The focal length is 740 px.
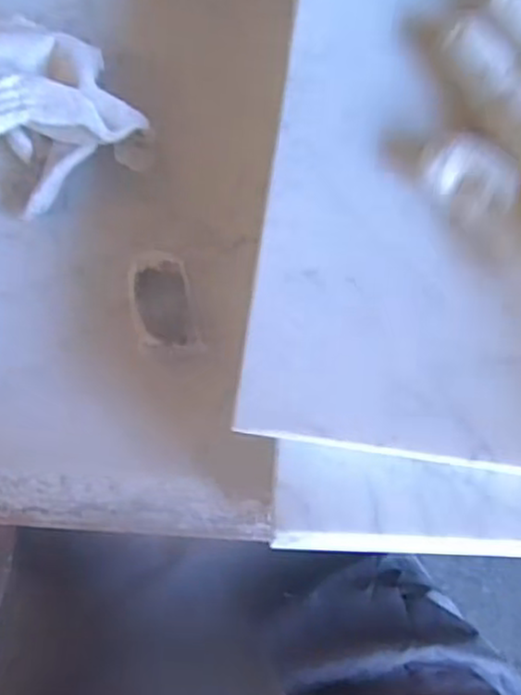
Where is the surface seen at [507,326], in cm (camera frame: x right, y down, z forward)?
(11.3, -0.9, 33.9)

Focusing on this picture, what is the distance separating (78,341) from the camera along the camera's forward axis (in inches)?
16.32

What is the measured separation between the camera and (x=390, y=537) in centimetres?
33.8

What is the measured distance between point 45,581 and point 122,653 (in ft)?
0.292

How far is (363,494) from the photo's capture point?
343 millimetres

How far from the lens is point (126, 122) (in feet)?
1.349

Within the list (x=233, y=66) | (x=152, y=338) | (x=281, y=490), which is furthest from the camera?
(x=233, y=66)

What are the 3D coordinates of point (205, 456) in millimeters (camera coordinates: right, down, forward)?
(-31, 62, 416)

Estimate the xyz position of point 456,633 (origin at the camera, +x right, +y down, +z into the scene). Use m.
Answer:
(0.138, 0.201, 0.498)

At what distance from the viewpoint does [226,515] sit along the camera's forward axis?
41.6 centimetres

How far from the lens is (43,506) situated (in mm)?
413

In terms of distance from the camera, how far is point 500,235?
334 millimetres

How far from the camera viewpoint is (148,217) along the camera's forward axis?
43.6 cm

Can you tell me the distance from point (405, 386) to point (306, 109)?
0.136 meters

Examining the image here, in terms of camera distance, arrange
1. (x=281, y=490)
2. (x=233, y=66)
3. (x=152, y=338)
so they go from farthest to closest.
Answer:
1. (x=233, y=66)
2. (x=152, y=338)
3. (x=281, y=490)

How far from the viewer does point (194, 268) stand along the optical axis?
429 mm

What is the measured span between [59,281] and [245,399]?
15.5 cm

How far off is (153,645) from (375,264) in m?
0.276

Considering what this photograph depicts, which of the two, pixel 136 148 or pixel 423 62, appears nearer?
pixel 423 62

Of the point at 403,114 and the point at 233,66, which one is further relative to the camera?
the point at 233,66

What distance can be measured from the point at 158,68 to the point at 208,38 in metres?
0.036

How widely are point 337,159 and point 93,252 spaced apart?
155 millimetres

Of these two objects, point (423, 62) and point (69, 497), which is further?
point (69, 497)
